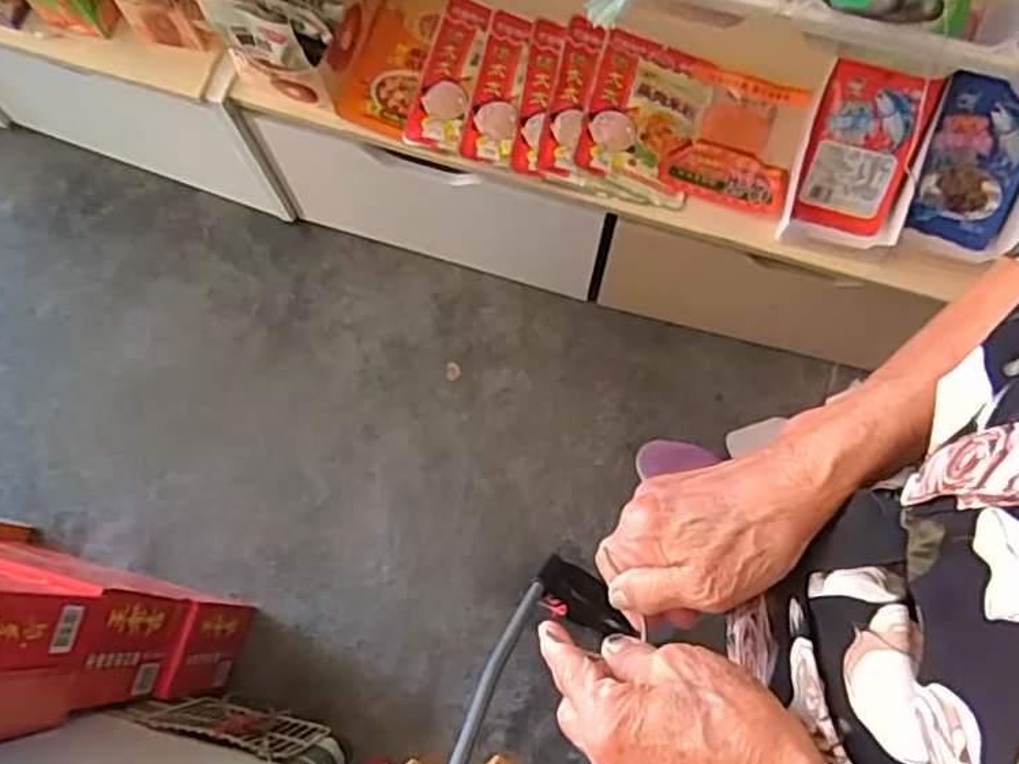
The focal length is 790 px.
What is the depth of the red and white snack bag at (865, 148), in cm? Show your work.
Endpoints: (888, 68), (833, 234)
True size ~ 19.8 cm
Size in pixels = sqrt((888 - 833)**2 + (234 - 68)**2) = 175 px
Distance from the camera = focal length * true size / size in pixels = 790 * 19.8 / 175 = 89.4 cm
